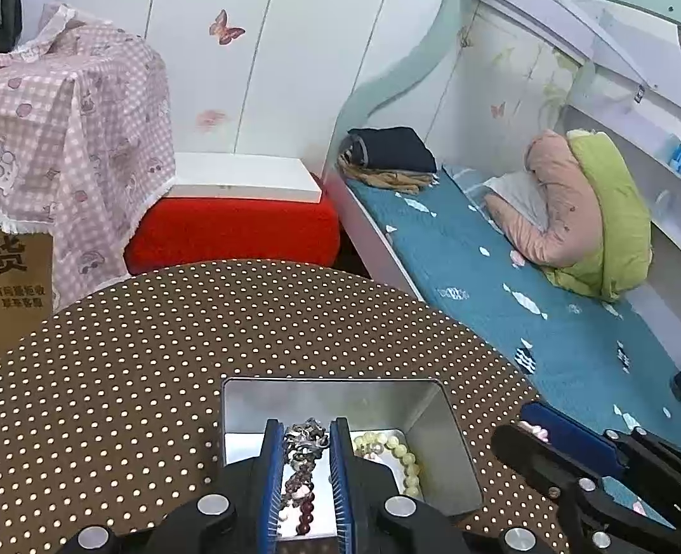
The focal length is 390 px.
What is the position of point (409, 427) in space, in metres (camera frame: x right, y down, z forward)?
(0.054, 0.113, 0.280)

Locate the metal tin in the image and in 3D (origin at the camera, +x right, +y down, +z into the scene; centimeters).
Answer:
(442, 447), at (6.9, 11.0, 23.7)

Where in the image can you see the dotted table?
(85, 389)

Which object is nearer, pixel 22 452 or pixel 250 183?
pixel 22 452

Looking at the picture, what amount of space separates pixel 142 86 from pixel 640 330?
6.460 feet

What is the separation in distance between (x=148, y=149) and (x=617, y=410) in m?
1.566

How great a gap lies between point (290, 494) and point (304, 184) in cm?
131.7

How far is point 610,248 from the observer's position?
1180 millimetres

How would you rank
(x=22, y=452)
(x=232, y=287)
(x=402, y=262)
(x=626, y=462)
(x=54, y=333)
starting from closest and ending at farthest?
(x=626, y=462) < (x=22, y=452) < (x=54, y=333) < (x=232, y=287) < (x=402, y=262)

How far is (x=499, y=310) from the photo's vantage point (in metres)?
1.027

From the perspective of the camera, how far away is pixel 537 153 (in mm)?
1394

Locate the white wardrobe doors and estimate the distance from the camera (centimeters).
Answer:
(282, 21), 118.8 centimeters

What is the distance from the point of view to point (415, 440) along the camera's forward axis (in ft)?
0.882

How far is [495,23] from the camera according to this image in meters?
1.355

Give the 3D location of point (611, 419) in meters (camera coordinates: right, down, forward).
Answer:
(0.732, 0.342, 0.812)

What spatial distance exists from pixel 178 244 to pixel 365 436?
3.584 feet

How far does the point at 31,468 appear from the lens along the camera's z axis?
0.176 metres

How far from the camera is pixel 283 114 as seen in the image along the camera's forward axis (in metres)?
1.433

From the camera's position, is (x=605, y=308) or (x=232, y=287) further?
(x=605, y=308)

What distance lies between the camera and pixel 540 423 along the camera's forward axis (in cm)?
16.1
